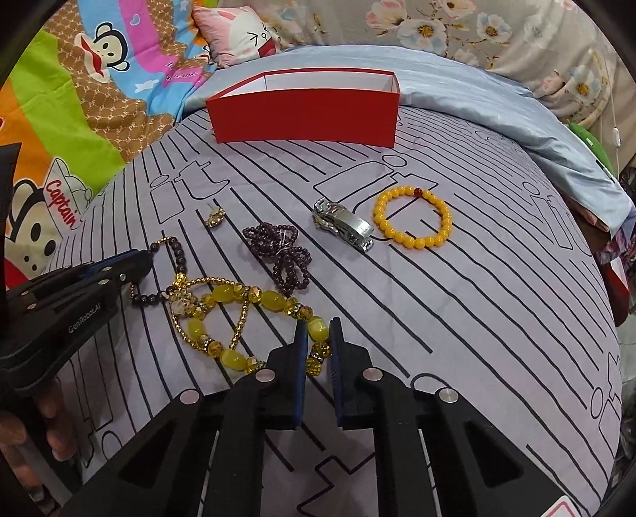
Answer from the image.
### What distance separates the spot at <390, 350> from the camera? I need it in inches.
roughly 4.7 in

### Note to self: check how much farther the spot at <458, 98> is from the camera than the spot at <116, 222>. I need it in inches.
roughly 4.2 in

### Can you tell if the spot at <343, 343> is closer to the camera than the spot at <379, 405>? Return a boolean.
false

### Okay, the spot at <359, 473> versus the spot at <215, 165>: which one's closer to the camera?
the spot at <359, 473>

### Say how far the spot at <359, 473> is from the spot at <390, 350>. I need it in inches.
roughly 2.6 in

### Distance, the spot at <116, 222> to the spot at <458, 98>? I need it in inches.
roughly 21.4 in

